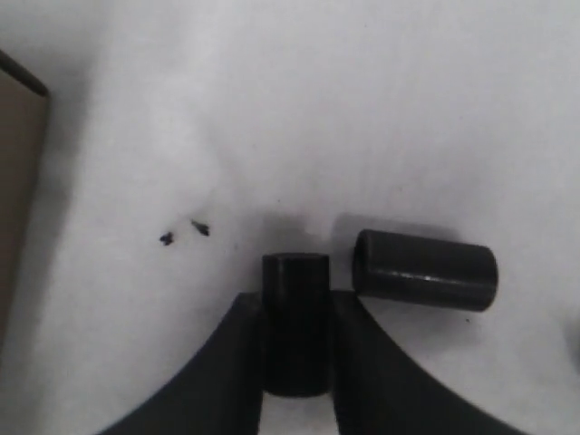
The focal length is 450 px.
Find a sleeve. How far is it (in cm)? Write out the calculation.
Pixel: (295, 280)
Opposite edges: (295, 253), (295, 397)
Size in pixels = 397 - 253 = 144 px
Actual size ~ 3.3 cm
Distance from the camera = focal length * actual size / size in pixels = 450 * 3.3 / 144 = 10.3 cm
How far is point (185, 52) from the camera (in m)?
0.126
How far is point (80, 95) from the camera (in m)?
0.122
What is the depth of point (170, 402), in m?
0.069
